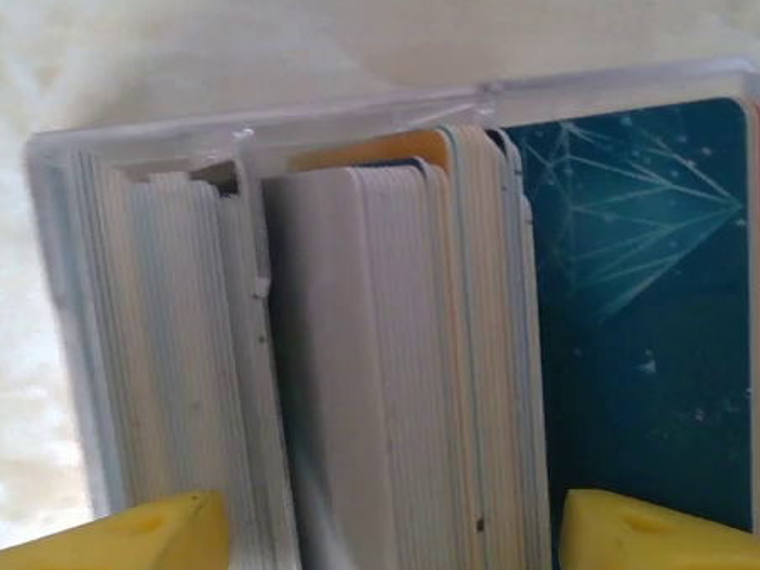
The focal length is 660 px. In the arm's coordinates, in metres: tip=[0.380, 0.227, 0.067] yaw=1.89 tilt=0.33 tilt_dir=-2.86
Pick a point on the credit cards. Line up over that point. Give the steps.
Credit cards: at (407, 367)
Spot straight below the gripper: (394, 522)
Gap right in the image: about 0.001 m
Gap up in the image: about 0.026 m
Image right, in the arm's axes = (cos(yaw), sin(yaw)) = (cos(1.89), sin(1.89)) = (-0.314, 0.949)
Image up, in the arm's axes = (-sin(yaw), cos(yaw)) = (-0.949, -0.314)
Move = gap right * image right + gap up * image up = 0.001 * (-0.314, 0.949) + 0.026 * (-0.949, -0.314) = (-0.025, -0.007) m
Target = tip + move = (0.380, 0.227) + (-0.025, -0.007) = (0.355, 0.220) m
Length of the move = sqrt((-0.025)^2 + (-0.007)^2) = 0.026 m
Lined up before the move (within 0.02 m)? 0.026 >= 0.02, so no
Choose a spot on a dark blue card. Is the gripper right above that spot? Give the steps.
Dark blue card: at (643, 300)
Spot straight below the gripper: (394, 522)
Gap right in the image: about 0.030 m
Gap up in the image: about 0.033 m
Image right, in the arm's axes = (cos(yaw), sin(yaw)) = (cos(1.89), sin(1.89)) = (-0.314, 0.949)
Image up, in the arm's axes = (-sin(yaw), cos(yaw)) = (-0.949, -0.314)
Move = gap right * image right + gap up * image up = 0.030 * (-0.314, 0.949) + 0.033 * (-0.949, -0.314) = (-0.041, 0.018) m
Target = tip + move = (0.380, 0.227) + (-0.041, 0.018) = (0.339, 0.245) m
Length of the move = sqrt((-0.041)^2 + 0.018^2) = 0.045 m
Lined up (within 0.02 m)? 0.045 >= 0.02, so no
